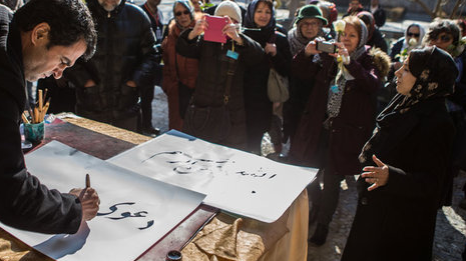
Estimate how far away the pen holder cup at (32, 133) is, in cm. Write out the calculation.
Opposite edges: (34, 123), (34, 145)
True span: about 11.1 cm
Apparent span = 145 - 123 = 22 px
Focal length: about 390 px
Depth = focal length * true span / apparent span = 390 * 11.1 / 22 = 196.8 cm
